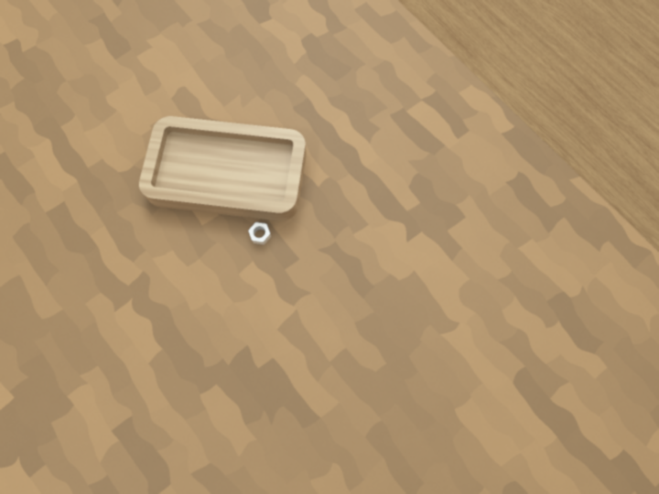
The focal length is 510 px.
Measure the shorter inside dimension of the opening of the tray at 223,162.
47 mm
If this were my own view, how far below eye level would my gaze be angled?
73°
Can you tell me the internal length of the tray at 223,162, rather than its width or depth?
93 mm
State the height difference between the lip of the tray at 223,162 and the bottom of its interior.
8 mm
